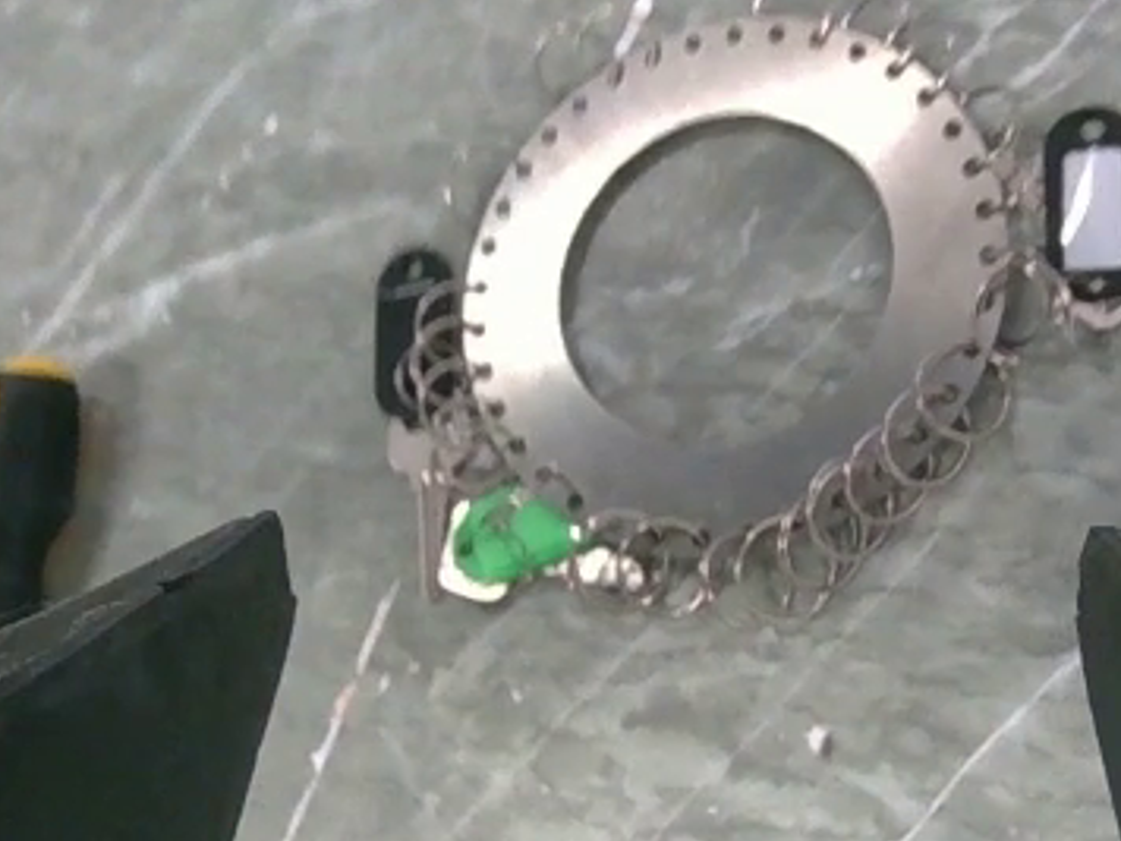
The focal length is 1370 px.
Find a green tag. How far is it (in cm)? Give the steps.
Pixel: (511, 537)
Edges: (453, 562), (557, 510)
Apparent size = √((557 − 453)² + (562 − 510)²) = 116 px
True size ≈ 2.9 cm
Distance from the camera = focal length × true size ÷ apparent size = 1370 × 2.9 ÷ 116 = 34.2 cm
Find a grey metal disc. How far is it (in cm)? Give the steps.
Pixel: (807, 77)
Edges: (493, 421), (966, 114)
Apparent size = √((966 − 493)² + (421 − 114)²) = 564 px
True size ≈ 13.9 cm
Distance from the camera = focal length × true size ÷ apparent size = 1370 × 13.9 ÷ 564 = 33.8 cm
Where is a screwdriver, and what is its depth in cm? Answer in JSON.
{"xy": [20, 439], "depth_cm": 36.3}
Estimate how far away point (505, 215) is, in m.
0.359
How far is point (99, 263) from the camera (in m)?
0.404
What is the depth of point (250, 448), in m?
0.370
